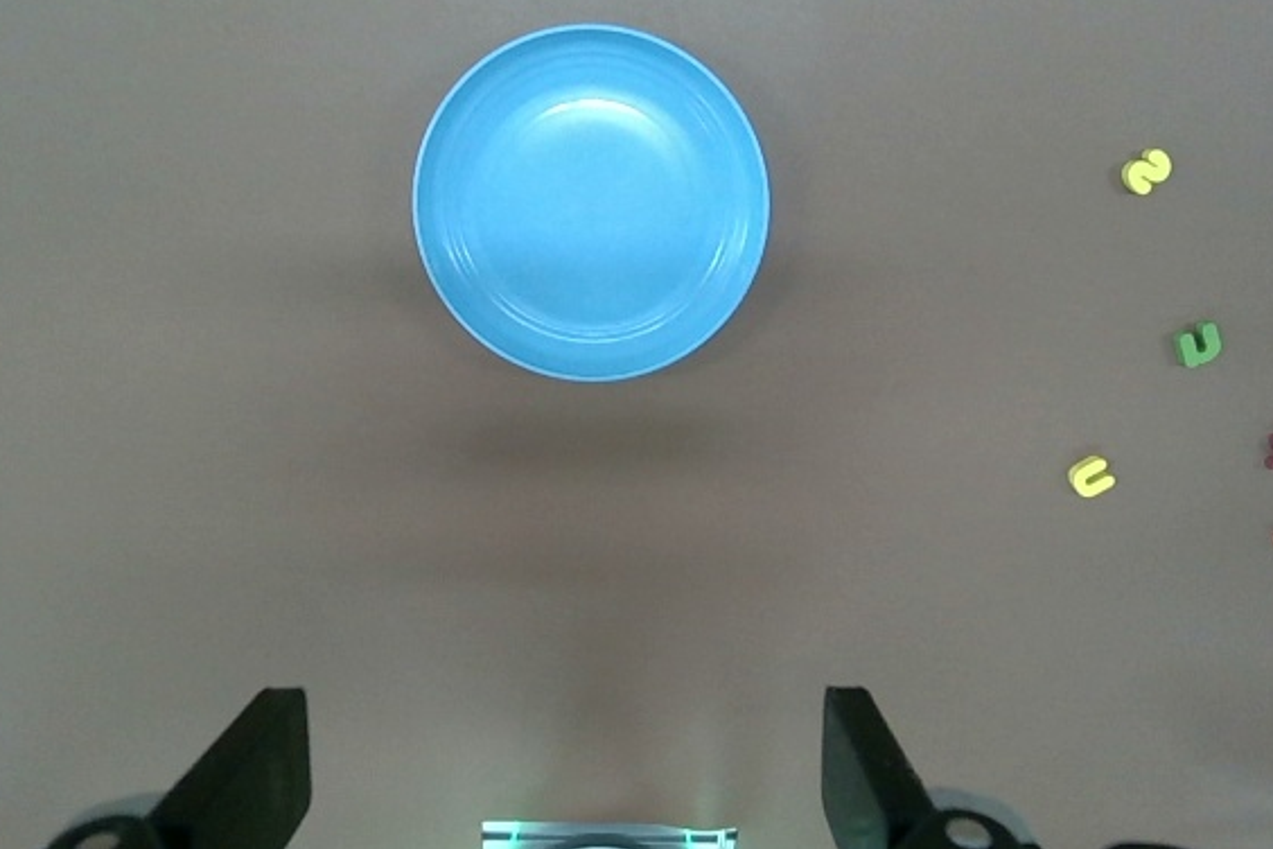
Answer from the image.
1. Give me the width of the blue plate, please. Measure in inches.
Close to 7.7 inches.
